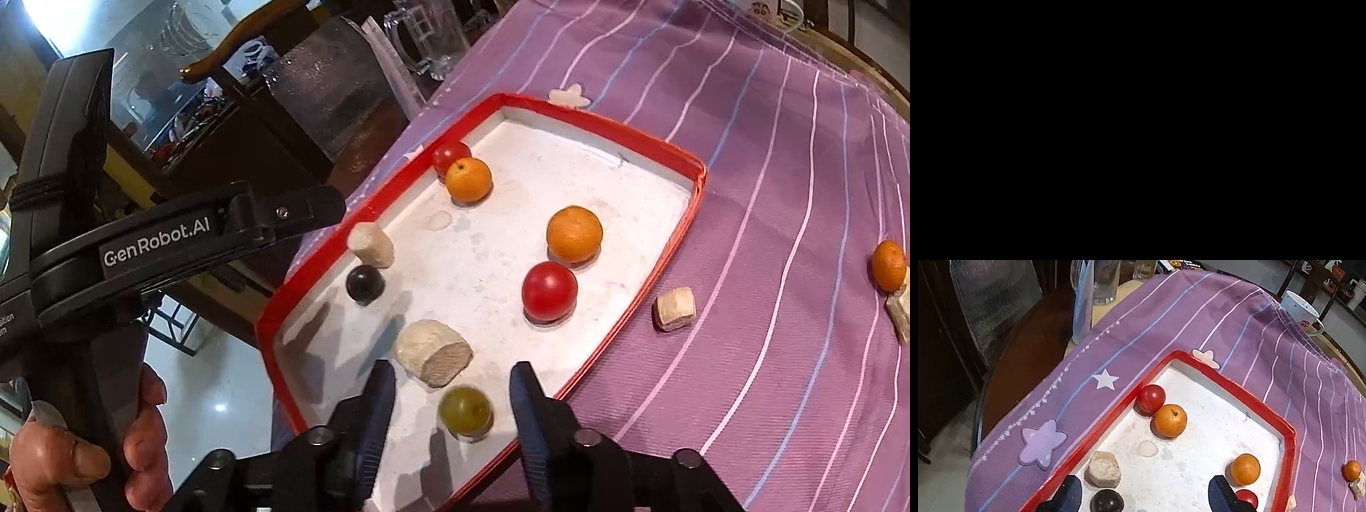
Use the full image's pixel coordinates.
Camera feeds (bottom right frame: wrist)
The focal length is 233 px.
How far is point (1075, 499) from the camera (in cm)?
10.8
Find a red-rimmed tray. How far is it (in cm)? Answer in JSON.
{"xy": [1287, 428], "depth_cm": 26.6}
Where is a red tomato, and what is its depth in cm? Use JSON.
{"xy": [1151, 399], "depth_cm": 24.0}
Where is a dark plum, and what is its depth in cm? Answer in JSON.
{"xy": [1107, 505], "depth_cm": 17.7}
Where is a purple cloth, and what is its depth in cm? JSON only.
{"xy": [1184, 314], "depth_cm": 35.9}
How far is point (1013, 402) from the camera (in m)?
0.263
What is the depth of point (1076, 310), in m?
0.291
